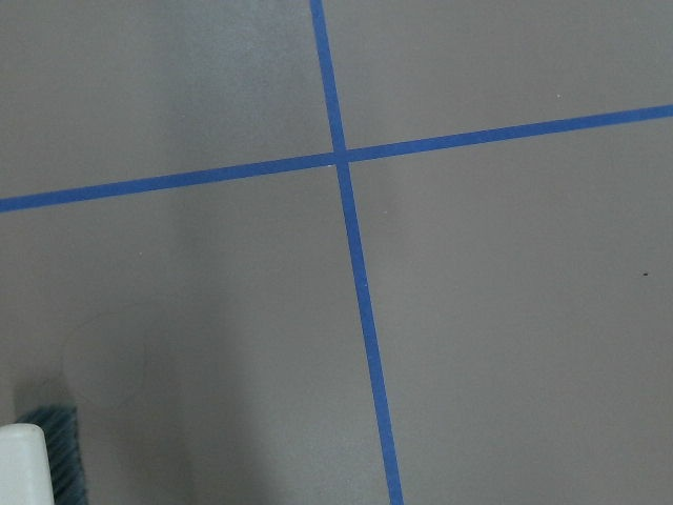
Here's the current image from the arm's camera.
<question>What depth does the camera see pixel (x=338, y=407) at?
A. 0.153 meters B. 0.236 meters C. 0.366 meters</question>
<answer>C. 0.366 meters</answer>
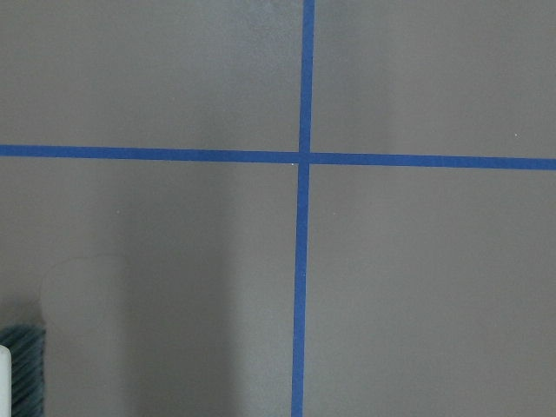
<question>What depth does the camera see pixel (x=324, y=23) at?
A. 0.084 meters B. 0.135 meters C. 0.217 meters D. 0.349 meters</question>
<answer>D. 0.349 meters</answer>
